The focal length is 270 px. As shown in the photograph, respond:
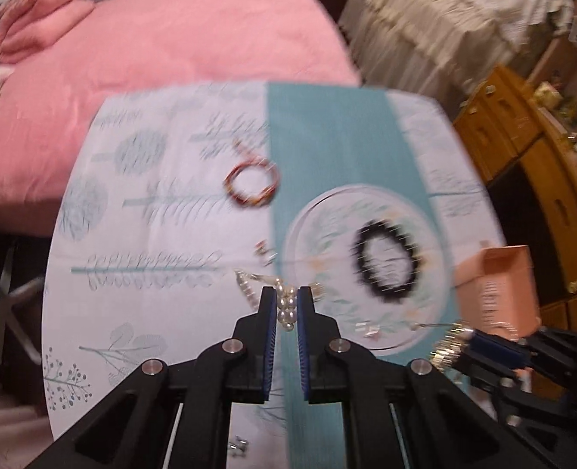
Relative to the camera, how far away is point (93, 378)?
17.3cm

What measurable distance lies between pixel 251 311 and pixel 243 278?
0.104ft

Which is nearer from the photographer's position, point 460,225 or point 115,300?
point 115,300

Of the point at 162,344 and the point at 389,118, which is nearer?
the point at 162,344

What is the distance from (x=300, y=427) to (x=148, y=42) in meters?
1.04

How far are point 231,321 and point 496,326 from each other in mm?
326

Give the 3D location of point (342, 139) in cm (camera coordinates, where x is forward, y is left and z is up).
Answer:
(33.6, -7.2, 12.7)

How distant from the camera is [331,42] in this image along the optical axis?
0.72 metres

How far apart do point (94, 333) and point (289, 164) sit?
283 millimetres

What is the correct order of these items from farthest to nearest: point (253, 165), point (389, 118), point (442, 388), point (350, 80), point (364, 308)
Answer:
point (350, 80)
point (389, 118)
point (253, 165)
point (364, 308)
point (442, 388)

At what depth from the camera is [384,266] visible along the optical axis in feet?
0.88

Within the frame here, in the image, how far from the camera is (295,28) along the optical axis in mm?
741

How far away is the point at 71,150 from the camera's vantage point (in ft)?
1.34

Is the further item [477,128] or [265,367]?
[477,128]

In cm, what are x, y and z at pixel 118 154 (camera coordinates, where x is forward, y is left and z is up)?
(27.8, 21.9, 10.0)

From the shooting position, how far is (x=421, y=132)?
0.38 m

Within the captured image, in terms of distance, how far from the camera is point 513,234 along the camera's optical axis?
94.9cm

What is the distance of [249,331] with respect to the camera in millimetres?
92

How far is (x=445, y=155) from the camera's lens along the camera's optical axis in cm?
36.6

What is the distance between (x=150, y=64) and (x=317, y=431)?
0.86m

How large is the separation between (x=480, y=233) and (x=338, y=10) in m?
3.14

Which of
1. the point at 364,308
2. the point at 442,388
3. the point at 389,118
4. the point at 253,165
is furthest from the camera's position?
the point at 389,118

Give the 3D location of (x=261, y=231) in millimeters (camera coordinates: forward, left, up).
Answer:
(264, 27, 3)
